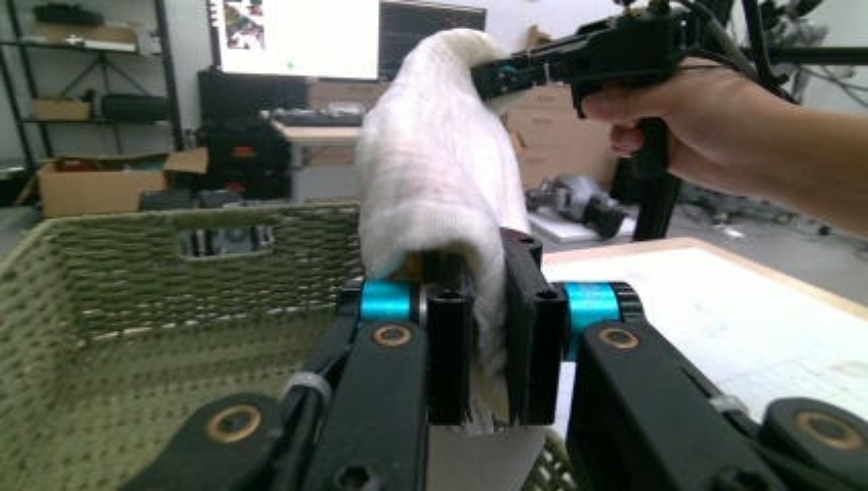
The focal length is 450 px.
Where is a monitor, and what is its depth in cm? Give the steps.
Pixel: (299, 37)
Opposite edges: (211, 39), (377, 39)
Apparent size = 377 - 211 = 166 px
Real size ~ 58.1 cm
Distance = focal length * real size / apparent size = 450 * 58.1 / 166 = 157.5 cm
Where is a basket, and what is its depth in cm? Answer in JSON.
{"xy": [148, 330], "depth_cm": 40.8}
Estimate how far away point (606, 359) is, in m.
0.066
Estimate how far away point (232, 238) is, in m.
1.645
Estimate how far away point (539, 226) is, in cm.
258.5
